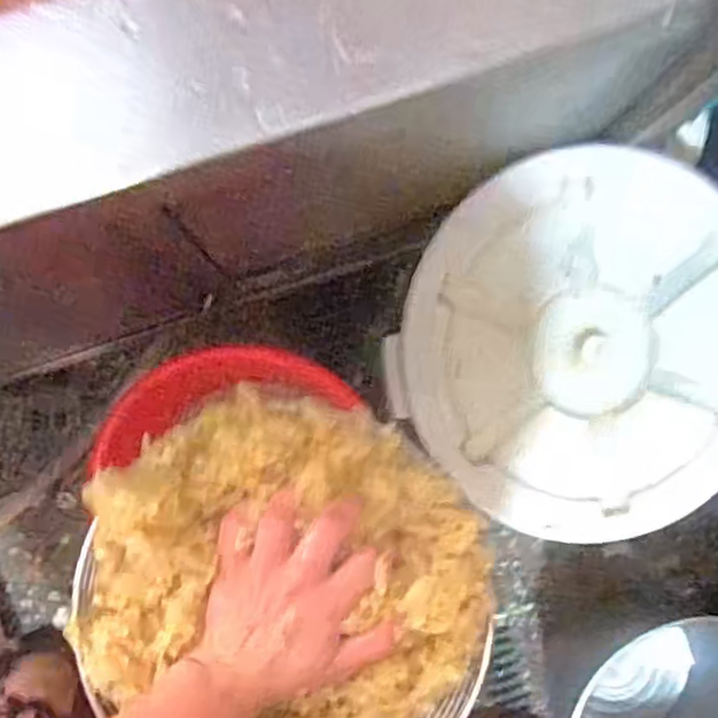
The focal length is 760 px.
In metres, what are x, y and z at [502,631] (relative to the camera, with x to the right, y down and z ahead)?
(0.227, 0.428, 1.132)

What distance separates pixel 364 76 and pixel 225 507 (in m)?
0.24

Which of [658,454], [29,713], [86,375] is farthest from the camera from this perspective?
[86,375]

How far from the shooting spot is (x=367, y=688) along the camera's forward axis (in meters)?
0.43

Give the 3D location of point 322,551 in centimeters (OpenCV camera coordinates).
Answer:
(-2.1, 11.1, 42.4)

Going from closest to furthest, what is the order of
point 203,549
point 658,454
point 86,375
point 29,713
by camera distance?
point 203,549 → point 29,713 → point 658,454 → point 86,375

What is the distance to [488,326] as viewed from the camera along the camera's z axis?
30.28 inches

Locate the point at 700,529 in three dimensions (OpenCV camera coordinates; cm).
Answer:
(53.0, 26.4, 112.8)

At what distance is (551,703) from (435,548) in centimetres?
82.0

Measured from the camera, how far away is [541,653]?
112.1 centimetres

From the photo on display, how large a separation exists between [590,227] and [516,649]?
0.68m

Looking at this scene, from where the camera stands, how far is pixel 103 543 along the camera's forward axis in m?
0.43

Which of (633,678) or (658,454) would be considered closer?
(658,454)

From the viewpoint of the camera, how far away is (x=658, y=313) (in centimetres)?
78.2

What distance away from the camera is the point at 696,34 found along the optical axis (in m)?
0.60

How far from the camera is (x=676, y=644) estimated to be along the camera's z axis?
1107 mm

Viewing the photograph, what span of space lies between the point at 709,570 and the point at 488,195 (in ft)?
2.40

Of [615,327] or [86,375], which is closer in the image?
[615,327]

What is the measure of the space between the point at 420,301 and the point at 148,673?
0.45 meters

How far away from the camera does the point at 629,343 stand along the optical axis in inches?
30.51

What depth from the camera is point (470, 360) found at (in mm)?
767

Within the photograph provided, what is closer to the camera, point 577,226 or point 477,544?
point 477,544

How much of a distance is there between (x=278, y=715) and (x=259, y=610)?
0.08 meters
